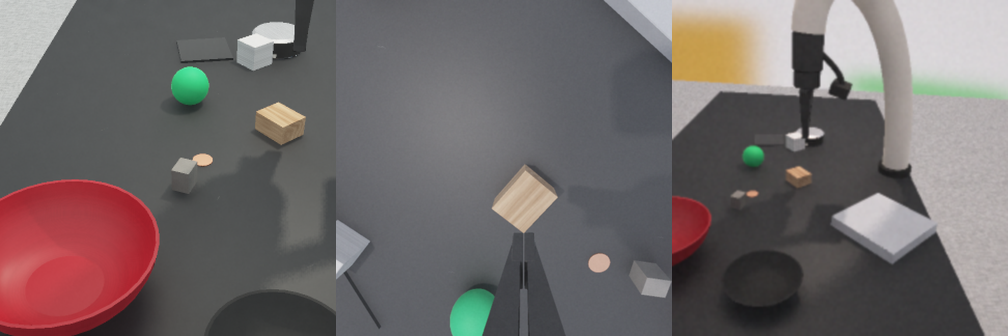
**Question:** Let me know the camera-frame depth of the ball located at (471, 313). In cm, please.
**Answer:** 22.9 cm

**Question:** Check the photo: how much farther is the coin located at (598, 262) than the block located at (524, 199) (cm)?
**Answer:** 3.8 cm

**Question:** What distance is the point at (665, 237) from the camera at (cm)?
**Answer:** 23.9 cm

